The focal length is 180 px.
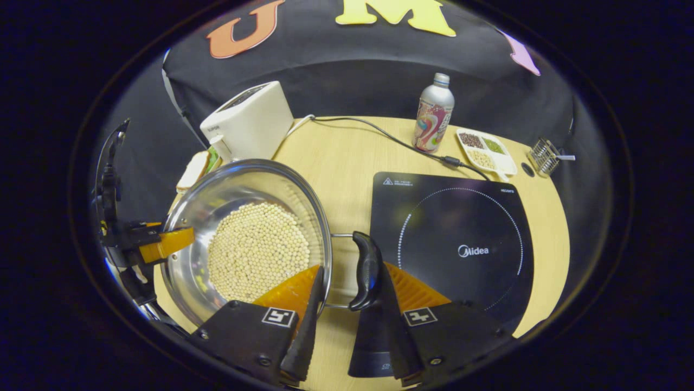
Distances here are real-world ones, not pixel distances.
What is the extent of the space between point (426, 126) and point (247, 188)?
1.120ft

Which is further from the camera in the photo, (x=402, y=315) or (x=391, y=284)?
(x=391, y=284)

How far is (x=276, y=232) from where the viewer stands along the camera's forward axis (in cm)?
21.6

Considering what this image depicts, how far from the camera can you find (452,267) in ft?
0.561

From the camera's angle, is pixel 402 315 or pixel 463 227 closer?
pixel 402 315

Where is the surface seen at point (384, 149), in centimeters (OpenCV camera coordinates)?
(8.0, -12.5, 36.5)

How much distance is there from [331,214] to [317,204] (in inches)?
5.22

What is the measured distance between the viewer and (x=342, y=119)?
44.7cm

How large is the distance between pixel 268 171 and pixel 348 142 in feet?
0.808

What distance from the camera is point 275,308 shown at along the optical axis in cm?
6.9

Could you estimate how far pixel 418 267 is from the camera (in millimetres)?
183

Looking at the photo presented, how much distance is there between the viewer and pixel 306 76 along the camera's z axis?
38.3cm

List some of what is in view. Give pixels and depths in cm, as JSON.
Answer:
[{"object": "induction cooktop", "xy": [450, 244], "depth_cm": 19.0}]

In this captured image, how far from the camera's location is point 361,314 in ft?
0.525

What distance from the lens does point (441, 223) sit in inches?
8.24

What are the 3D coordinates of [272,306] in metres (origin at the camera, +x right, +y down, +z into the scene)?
(-0.043, 0.069, 0.075)

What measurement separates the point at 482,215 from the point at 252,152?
1.421ft

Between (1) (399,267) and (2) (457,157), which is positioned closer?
(1) (399,267)
